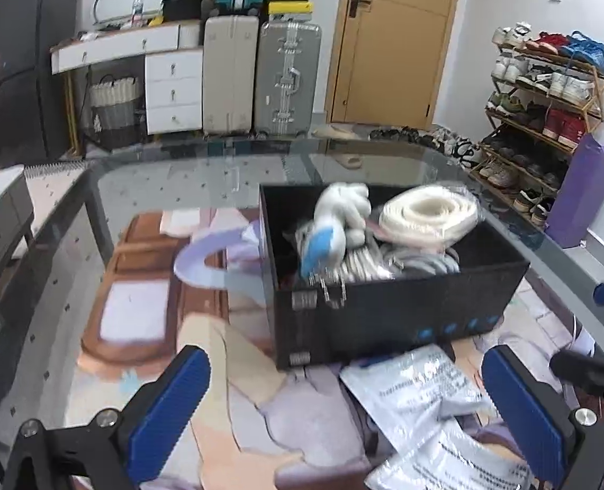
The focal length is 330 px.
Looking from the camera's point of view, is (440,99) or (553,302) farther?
(440,99)

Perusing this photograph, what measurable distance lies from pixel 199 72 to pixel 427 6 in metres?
1.735

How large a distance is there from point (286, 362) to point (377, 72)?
246.0 cm

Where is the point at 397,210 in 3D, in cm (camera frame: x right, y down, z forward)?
(7.3, -2.7, 24.2)

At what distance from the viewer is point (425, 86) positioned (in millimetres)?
2260

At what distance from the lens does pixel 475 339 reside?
22.1 centimetres

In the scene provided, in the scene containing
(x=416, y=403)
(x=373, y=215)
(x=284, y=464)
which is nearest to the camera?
(x=284, y=464)

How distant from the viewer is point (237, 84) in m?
1.654

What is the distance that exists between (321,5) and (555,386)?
7.860 feet

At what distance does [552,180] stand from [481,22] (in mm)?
1418

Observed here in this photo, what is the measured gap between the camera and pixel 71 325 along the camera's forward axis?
0.219 m

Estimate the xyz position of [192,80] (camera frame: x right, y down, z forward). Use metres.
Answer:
(-0.640, -0.916, 1.594)

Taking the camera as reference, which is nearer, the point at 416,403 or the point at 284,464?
the point at 284,464

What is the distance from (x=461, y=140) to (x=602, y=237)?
110.9 centimetres

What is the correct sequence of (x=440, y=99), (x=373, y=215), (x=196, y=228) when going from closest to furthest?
(x=373, y=215) < (x=196, y=228) < (x=440, y=99)

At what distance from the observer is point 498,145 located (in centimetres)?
151.2

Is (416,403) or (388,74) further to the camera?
(388,74)

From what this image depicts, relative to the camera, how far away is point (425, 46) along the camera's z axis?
204.9 cm

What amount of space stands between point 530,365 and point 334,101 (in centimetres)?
237.5

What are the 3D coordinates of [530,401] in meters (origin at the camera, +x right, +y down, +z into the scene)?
(0.060, 0.043, 0.064)

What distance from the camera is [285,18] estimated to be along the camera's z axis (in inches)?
60.49

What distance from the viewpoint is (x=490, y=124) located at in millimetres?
1811

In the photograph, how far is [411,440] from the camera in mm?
149
